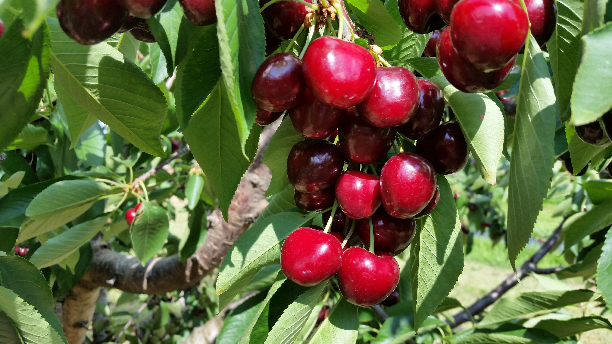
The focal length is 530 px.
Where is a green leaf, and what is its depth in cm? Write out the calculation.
Pixel: (531, 148)
Edges: (513, 267), (535, 40)
Size in pixels = √((535 − 513)² + (267 − 40)²) = 228 px
Real size ≈ 8.0 cm
Depth = focal length × real size / size in pixels = 530 × 8.0 / 228 = 18.6 cm
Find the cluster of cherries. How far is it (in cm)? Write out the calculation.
Pixel: (365, 142)
Edges: (343, 41), (372, 305)
Size in pixels = √((372 − 343)² + (305 − 41)²) = 266 px
Real size ≈ 10.9 cm
Depth = focal length × real size / size in pixels = 530 × 10.9 / 266 = 21.7 cm
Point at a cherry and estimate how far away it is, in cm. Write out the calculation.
Pixel: (466, 70)
Edges: (436, 51), (497, 86)
Size in pixels = √((497 − 436)² + (86 − 51)²) = 70 px
Real size ≈ 2.4 cm
Depth = focal length × real size / size in pixels = 530 × 2.4 / 70 = 18.2 cm
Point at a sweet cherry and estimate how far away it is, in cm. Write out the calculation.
Pixel: (309, 256)
Edges: (280, 260), (341, 253)
Size in pixels = √((341 − 280)² + (260 − 253)²) = 61 px
Real size ≈ 2.6 cm
Depth = focal length × real size / size in pixels = 530 × 2.6 / 61 = 22.6 cm
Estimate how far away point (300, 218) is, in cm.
26.0
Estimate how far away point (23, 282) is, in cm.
27.0
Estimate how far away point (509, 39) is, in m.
0.163
